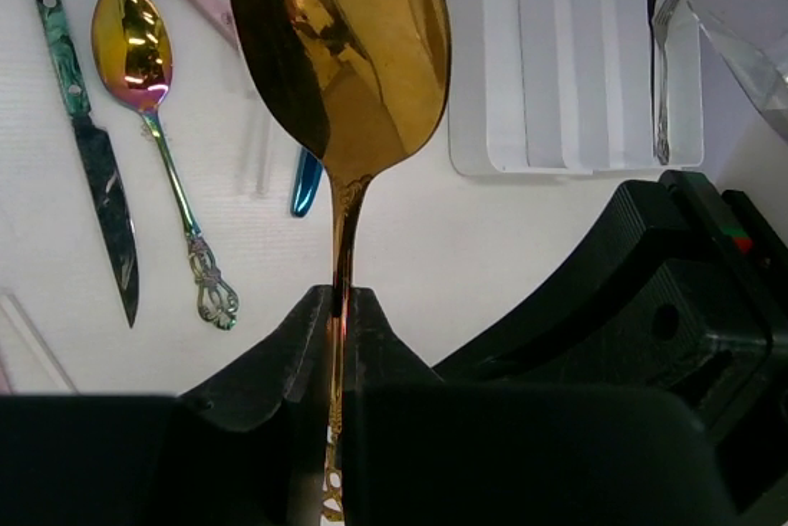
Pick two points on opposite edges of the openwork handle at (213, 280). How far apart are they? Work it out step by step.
Actual size ≈ 5.4 cm
Endpoints: (207, 243), (222, 329)
Apparent size = sqrt((222 - 207)^2 + (329 - 243)^2) = 87 px
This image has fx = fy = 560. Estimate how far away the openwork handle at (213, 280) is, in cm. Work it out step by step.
Distance = focal length * actual size / apparent size = 560 * 5.4 / 87 = 34.8 cm
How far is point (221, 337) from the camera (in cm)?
34.8
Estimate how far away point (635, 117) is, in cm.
60.4
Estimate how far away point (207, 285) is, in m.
0.342
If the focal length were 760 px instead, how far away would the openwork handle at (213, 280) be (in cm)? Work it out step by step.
Distance = focal length * actual size / apparent size = 760 * 5.4 / 87 = 47.2 cm
